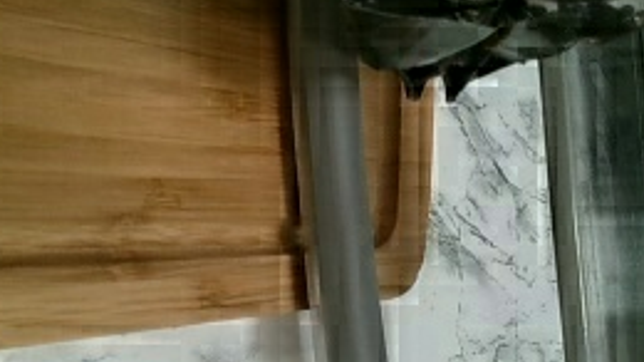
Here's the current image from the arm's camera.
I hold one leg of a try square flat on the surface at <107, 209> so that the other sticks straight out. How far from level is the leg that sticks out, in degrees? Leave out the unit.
89
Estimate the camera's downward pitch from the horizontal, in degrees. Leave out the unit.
45
